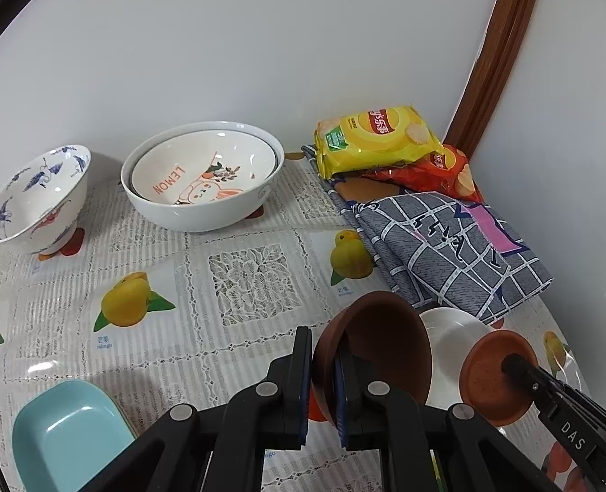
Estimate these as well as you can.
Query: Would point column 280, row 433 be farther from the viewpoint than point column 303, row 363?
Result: No
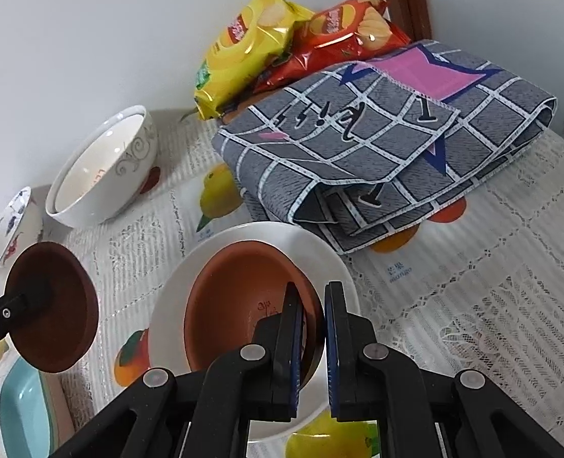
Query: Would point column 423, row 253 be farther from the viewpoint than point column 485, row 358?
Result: Yes
